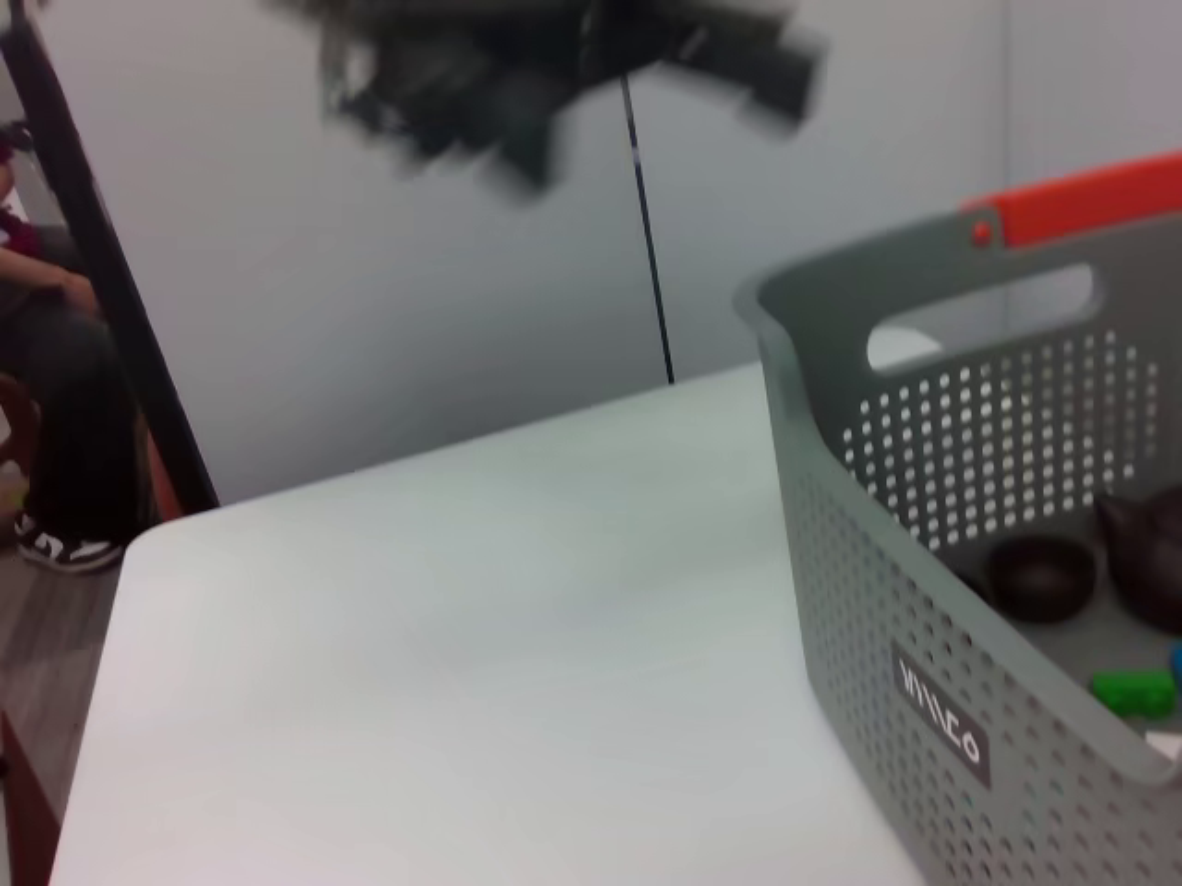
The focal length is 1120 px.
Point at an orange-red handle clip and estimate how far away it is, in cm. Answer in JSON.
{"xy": [1090, 194], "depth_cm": 48.7}
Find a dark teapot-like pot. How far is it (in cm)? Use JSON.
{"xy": [1153, 552], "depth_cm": 49.9}
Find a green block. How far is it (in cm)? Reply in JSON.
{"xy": [1131, 694], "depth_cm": 47.6}
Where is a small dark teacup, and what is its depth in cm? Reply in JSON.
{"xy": [1046, 574], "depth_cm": 53.5}
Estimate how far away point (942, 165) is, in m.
0.892
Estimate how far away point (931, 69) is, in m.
0.852
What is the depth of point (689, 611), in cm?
58.8
